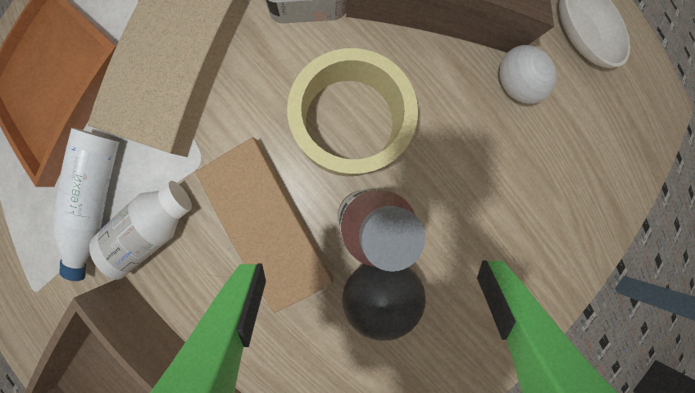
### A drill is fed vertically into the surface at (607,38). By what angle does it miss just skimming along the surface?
~53 degrees.

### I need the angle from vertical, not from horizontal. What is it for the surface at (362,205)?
~20 degrees.

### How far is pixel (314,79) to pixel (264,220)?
~118 millimetres.

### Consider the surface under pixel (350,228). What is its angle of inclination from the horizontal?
~70 degrees.

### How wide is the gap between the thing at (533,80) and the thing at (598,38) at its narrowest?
~70 millimetres.

